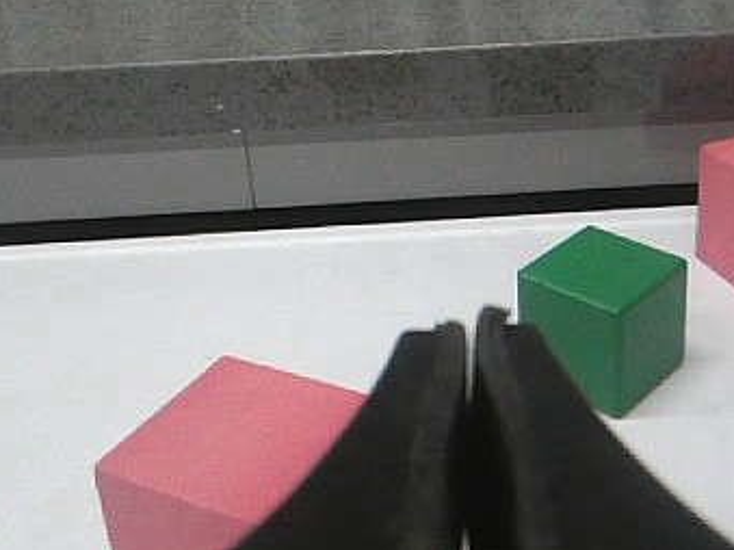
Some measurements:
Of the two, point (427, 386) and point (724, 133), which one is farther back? point (724, 133)
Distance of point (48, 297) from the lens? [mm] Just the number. 533
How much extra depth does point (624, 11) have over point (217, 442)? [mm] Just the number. 211
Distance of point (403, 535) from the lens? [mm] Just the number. 77
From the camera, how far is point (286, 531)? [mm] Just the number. 78
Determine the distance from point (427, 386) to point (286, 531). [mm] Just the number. 29
